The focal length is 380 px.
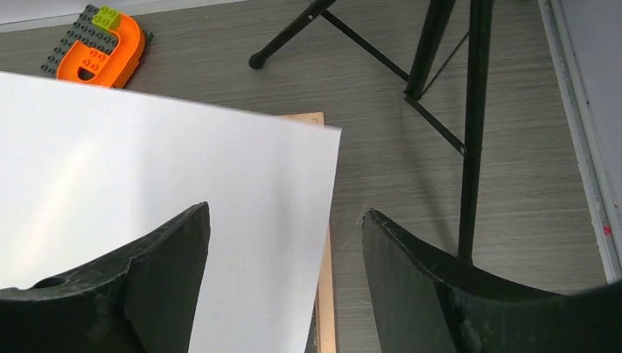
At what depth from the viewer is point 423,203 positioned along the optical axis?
432 millimetres

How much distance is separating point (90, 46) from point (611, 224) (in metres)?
0.67

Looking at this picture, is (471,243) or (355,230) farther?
(355,230)

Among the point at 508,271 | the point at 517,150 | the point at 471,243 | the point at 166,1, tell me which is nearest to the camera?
the point at 471,243

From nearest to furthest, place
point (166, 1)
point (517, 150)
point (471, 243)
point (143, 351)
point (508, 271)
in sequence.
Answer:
point (143, 351), point (471, 243), point (508, 271), point (517, 150), point (166, 1)

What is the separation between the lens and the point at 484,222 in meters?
0.42

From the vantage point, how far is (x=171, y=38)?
0.53 m

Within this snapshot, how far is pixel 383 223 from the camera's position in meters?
0.12

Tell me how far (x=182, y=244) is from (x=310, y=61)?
421 mm

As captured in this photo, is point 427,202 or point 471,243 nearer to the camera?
point 471,243

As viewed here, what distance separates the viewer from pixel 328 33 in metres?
0.50

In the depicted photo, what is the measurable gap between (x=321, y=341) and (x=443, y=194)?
8.17 inches

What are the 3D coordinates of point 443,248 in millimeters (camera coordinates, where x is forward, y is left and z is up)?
(417, -143, -77)

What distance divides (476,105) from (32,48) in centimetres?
63.1

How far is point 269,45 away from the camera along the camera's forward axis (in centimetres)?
44.5

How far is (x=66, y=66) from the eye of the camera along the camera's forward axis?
505 mm

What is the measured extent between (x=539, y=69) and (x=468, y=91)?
0.25 metres

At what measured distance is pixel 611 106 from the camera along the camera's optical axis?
0.41 meters

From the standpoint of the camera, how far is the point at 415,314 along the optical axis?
0.09 meters

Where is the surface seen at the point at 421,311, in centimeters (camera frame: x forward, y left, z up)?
(8.3, -2.4, -2.9)

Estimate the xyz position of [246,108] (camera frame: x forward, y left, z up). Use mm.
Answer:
(487, 85, 89)

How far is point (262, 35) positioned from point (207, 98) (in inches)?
4.58
